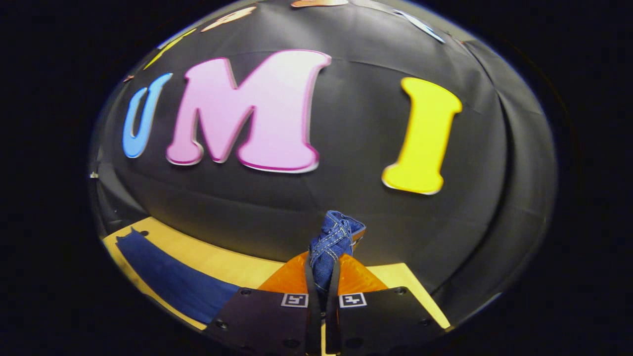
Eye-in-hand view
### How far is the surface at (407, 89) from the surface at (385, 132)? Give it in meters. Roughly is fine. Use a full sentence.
In the real scene, the surface at (407, 89) and the surface at (385, 132) are separated by 0.11 m, point to point.

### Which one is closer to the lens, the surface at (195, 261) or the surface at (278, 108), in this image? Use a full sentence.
From the camera's viewpoint, the closer of the surface at (195, 261) and the surface at (278, 108) is the surface at (278, 108).

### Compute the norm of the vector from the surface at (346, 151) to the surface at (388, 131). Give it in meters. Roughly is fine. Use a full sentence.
A straight line from the surface at (346, 151) to the surface at (388, 131) would be 0.08 m long.

